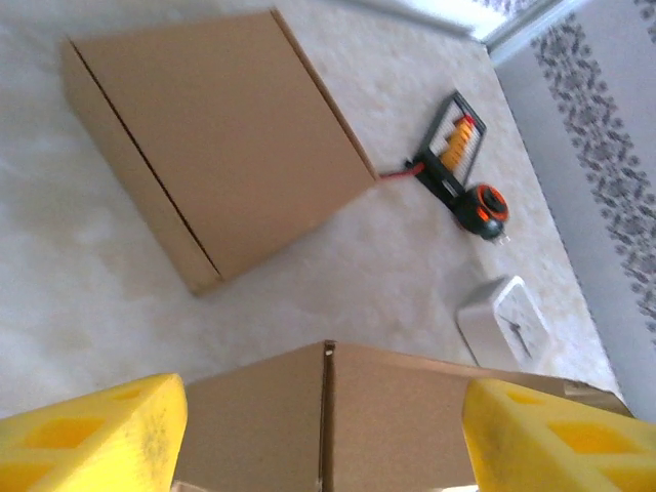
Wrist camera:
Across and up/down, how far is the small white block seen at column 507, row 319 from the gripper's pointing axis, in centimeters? 18.2 right, 16.4 down
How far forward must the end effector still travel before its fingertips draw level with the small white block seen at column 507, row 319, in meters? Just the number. 0.258
